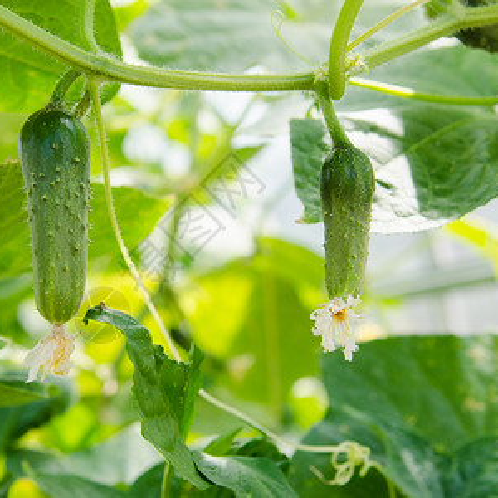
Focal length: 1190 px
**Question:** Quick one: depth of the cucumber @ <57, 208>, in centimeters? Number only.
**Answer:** 44.2

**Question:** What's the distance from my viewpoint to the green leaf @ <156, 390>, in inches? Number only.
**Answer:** 18.6

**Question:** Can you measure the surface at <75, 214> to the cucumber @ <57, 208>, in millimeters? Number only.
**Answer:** 8

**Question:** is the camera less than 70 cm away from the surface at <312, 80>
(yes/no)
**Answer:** yes

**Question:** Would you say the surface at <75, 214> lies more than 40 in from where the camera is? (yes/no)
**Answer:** no

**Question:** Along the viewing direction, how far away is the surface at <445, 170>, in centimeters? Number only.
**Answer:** 57.3

